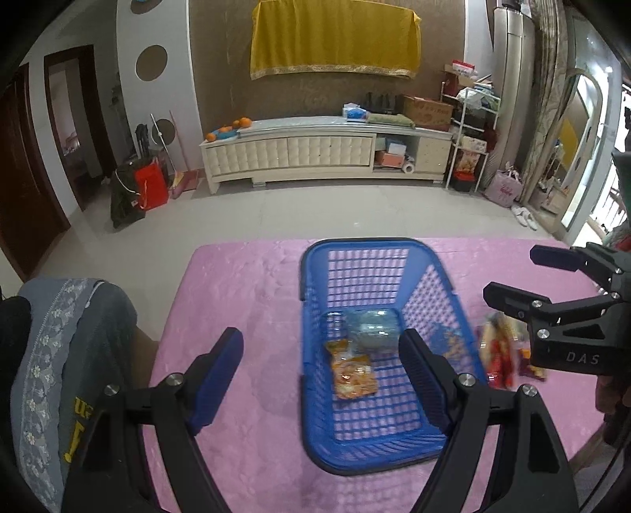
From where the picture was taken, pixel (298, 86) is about 1.348 m away.
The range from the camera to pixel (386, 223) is 1.261 m.
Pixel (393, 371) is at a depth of 0.305 m.
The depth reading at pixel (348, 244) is 0.307 m.
